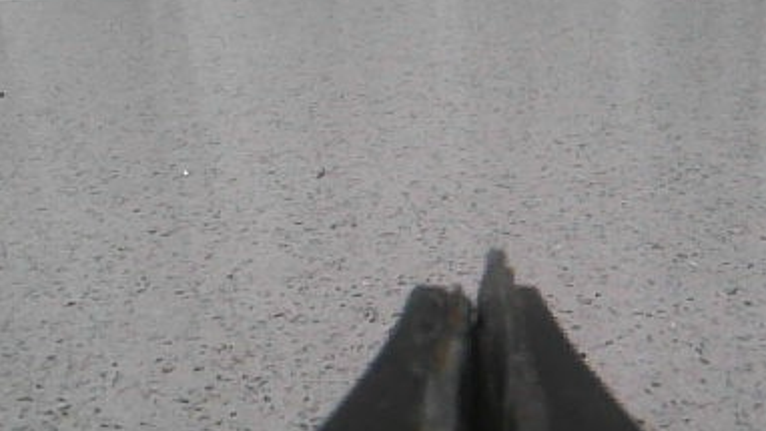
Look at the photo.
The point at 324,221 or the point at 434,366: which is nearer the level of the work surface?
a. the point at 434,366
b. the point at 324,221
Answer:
b. the point at 324,221
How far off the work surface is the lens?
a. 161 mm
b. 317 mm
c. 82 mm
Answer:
a. 161 mm
